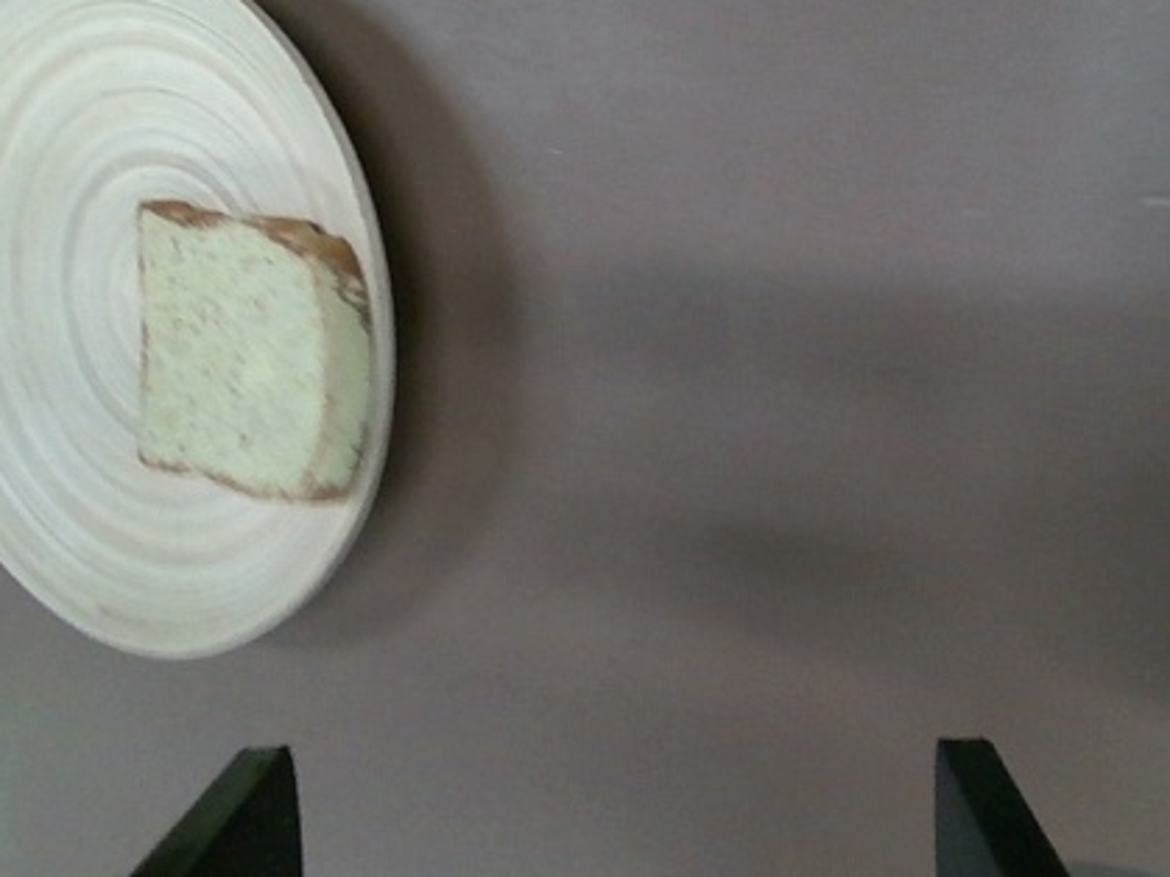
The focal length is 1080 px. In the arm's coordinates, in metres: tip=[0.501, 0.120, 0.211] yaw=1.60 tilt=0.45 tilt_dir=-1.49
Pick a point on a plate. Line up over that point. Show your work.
Plate: pixel (107, 76)
Spot straight below the gripper: (935, 464)
Offset right in the image ≈ -0.349 m
Offset up in the image ≈ 0.145 m
Image right, in the arm's axes = (cos(yaw), sin(yaw)) = (cos(1.60), sin(1.60)) = (-0.029, 1.000)
Image up, in the arm's axes = (-sin(yaw), cos(yaw)) = (-1.000, -0.029)
Move = offset right × image right + offset up × image up = -0.349 × (-0.029, 1.000) + 0.145 × (-1.000, -0.029) = (-0.135, -0.353) m
New position = tip + move = (0.501, 0.120) + (-0.135, -0.353) = (0.366, -0.233) m
Length of the move = √((-0.135)² + (-0.353)²) = 0.378 m
Lined up before moving (within 0.02 m)? 0.378 ≥ 0.02, so no
